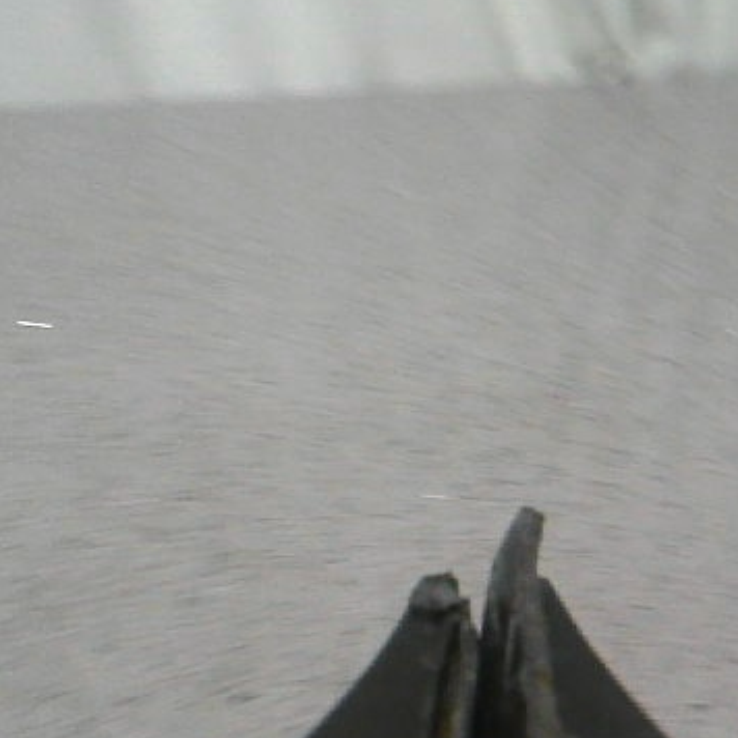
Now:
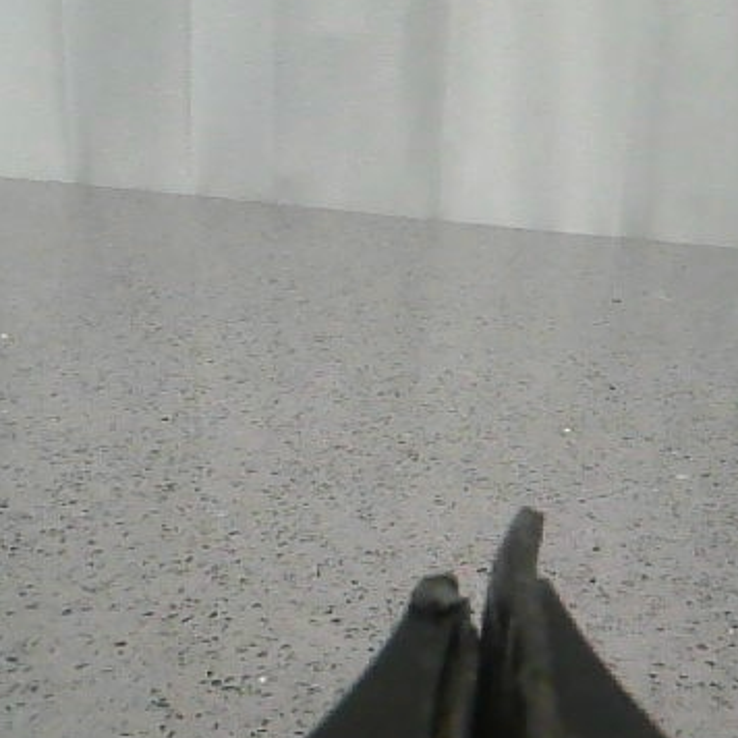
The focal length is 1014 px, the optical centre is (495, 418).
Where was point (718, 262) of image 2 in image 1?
[459, 105]
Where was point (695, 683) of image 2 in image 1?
out of view
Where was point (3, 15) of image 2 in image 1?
out of view
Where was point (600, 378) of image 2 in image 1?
[335, 339]
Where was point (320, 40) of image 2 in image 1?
out of view
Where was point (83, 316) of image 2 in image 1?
out of view
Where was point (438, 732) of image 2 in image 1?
on the gripper
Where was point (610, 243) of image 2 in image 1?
[342, 95]
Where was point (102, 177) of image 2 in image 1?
out of view
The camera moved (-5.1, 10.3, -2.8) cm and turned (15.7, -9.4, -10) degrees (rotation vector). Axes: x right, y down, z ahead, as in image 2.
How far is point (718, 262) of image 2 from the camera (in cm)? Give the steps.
In image 1: (459, 105)
Lens distortion: small
Corrected for the turn = (459, 105) rotated by (-15.7, 9.4, 10) degrees = (654, 403)
Parallax in y = 403 - 262 = 141 px
Pixels from centre = 403 - 418 = -15 px
Depth = (focal length × move down - pixels from centre × move ahead) / parallax = (1014 × 10.3 - (-15) × (-2.8)) / 141 = (10444.2 - 42) / 141 = 10402.2 / 141 = 73.8 cm
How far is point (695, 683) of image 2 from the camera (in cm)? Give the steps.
In image 1: out of view, so can't triangulate
Estimated depth ≈ 26.6 cm
